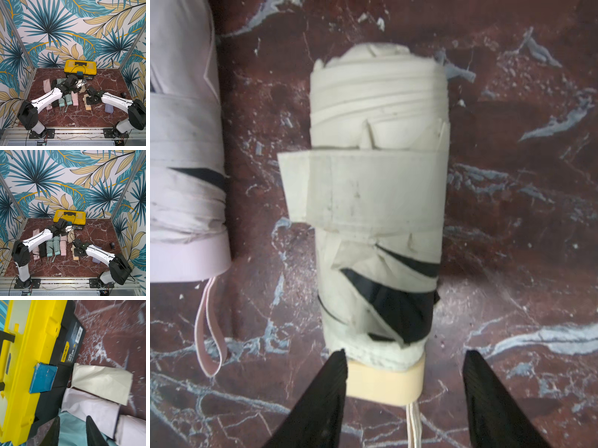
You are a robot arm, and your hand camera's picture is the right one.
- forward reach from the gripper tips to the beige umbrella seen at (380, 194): 29 mm
